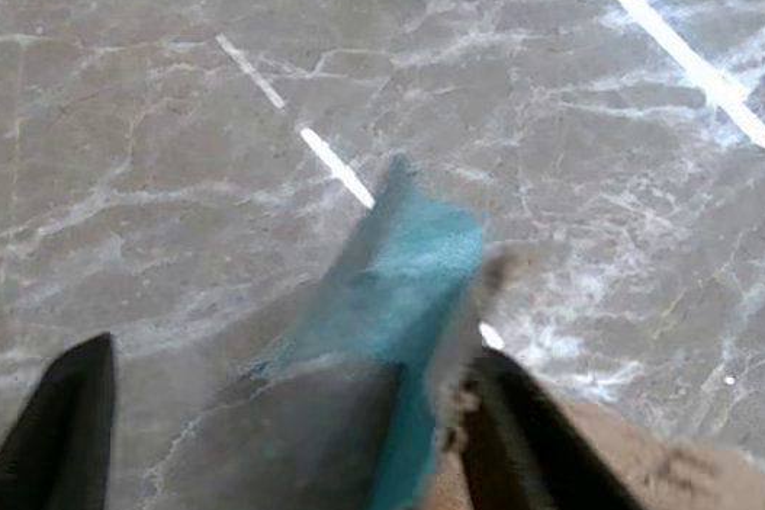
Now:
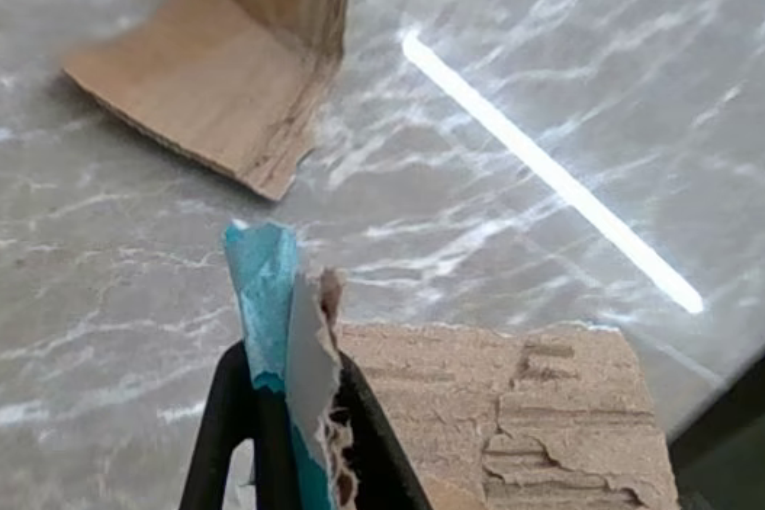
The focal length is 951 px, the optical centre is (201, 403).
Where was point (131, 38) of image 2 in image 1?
out of view
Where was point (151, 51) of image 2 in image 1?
out of view
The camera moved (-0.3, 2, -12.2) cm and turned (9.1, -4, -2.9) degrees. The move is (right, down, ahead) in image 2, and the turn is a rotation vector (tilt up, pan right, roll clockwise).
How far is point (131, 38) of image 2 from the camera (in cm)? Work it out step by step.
Match in image 1: out of view, so can't triangulate
Depth ≈ 33.9 cm
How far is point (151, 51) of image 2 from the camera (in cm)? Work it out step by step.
Match in image 1: out of view, so can't triangulate
Depth ≈ 33.4 cm
